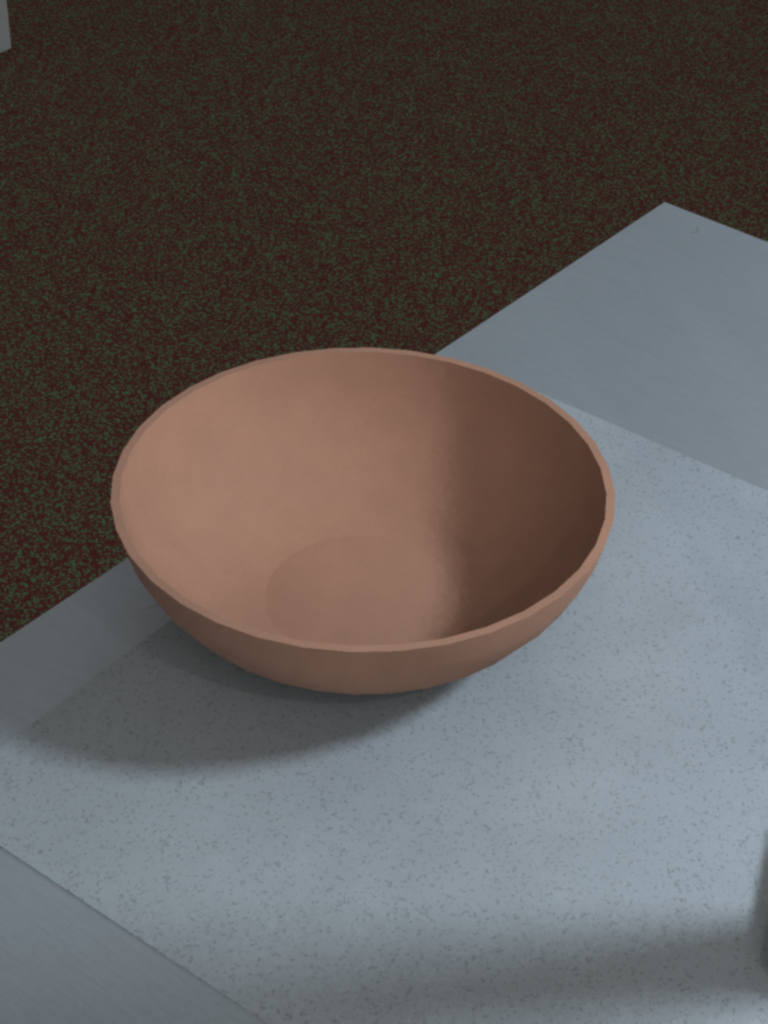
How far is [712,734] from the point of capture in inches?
26.52

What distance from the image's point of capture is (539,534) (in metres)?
0.725

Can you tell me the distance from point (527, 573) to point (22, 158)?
1707 millimetres

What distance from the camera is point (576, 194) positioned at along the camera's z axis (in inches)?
88.98

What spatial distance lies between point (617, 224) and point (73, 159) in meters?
0.627

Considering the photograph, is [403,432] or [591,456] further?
[403,432]

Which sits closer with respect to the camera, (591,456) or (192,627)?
(192,627)

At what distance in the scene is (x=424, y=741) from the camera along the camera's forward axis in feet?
2.193

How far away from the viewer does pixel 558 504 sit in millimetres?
723

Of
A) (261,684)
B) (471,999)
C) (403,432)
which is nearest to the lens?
(471,999)

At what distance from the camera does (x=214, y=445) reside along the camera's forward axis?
29.27 inches

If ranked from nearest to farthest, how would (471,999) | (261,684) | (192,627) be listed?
(471,999), (192,627), (261,684)

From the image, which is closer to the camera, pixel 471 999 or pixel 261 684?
pixel 471 999

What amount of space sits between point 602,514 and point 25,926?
0.235 m

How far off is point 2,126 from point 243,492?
172.4 cm

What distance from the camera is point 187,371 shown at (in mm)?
1962

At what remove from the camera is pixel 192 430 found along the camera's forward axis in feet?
2.414

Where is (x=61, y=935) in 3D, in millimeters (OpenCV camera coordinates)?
(-97, 127, 601)

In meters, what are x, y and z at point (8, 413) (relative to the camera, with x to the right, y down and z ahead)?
(-0.356, -0.093, 1.900)

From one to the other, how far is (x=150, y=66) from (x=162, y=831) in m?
1.990

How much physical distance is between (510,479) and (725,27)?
2.022 m

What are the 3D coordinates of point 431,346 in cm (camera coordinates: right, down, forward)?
(4.7, -16.6, 200.6)

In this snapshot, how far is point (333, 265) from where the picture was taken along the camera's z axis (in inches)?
83.73
